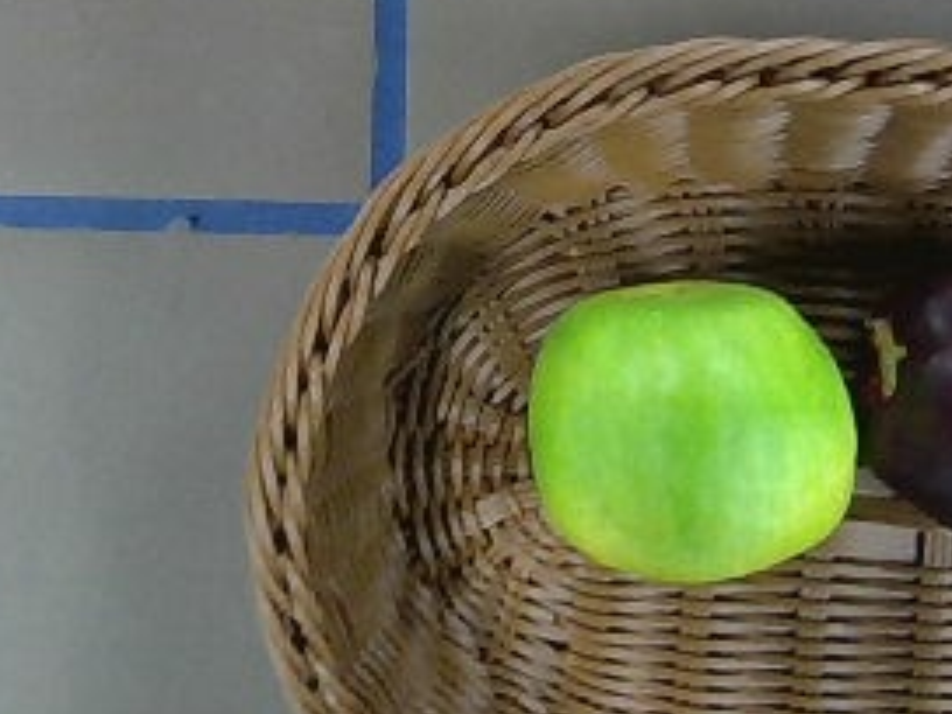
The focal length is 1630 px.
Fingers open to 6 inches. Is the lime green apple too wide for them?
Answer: No
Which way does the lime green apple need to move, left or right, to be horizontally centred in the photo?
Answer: left
